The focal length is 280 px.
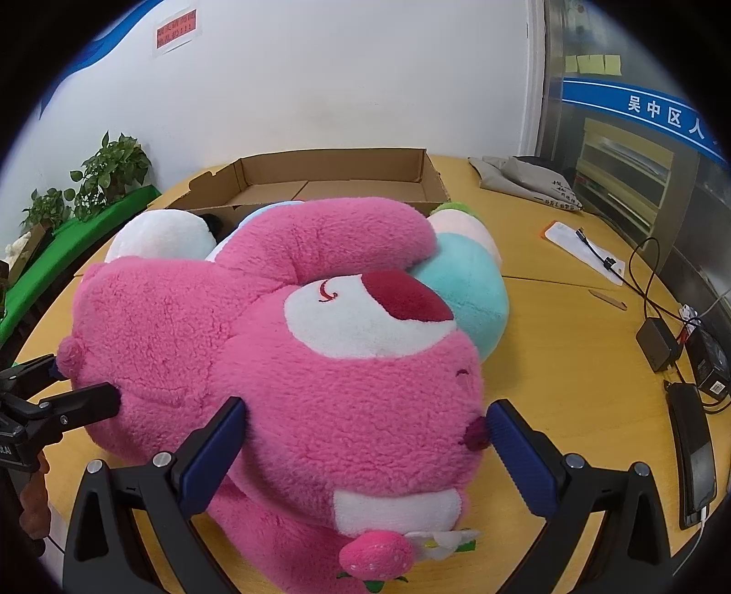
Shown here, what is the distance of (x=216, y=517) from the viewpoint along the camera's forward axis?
117mm

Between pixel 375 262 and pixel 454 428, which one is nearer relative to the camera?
pixel 454 428

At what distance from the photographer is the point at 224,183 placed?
1.710 feet

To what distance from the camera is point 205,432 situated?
0.256 feet

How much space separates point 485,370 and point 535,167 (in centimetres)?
75.7

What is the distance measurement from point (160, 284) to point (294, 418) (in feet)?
0.358

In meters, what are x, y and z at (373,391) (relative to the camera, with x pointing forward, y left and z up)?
(0.099, -0.002, -0.027)

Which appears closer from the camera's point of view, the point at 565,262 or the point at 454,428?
the point at 454,428

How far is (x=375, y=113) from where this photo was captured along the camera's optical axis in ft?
2.667

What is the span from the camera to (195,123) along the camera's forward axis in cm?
80.9

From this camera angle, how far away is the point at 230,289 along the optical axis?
0.442 feet

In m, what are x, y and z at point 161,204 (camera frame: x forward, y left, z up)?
(0.652, 0.634, 0.351)

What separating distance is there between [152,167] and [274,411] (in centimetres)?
150.0

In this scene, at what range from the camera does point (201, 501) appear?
6.1 centimetres

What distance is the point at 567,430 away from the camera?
0.183 metres

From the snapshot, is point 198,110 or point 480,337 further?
point 198,110

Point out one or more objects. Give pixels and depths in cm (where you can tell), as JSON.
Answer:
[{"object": "black power adapter", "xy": [658, 343]}, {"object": "teal plush", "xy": [466, 293], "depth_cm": 16.4}, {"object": "phone", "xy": [695, 448]}, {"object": "grey bag", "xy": [526, 183], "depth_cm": 58.5}, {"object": "paper sheet", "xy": [580, 247], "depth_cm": 40.0}]

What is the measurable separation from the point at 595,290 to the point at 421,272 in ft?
1.136
